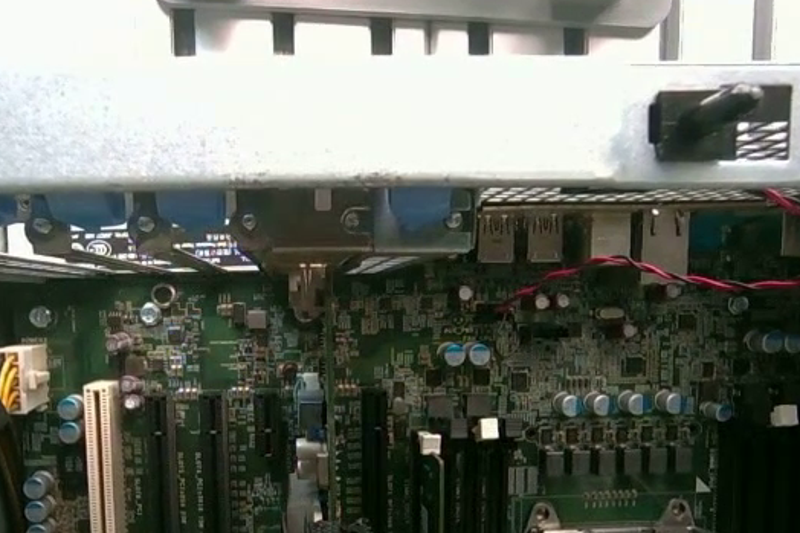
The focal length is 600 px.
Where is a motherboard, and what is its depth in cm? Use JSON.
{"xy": [504, 431], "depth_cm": 21.9}
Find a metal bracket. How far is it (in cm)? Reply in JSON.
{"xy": [634, 6], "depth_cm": 24.1}
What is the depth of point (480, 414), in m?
0.231
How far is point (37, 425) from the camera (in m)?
0.228
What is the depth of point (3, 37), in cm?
23.3
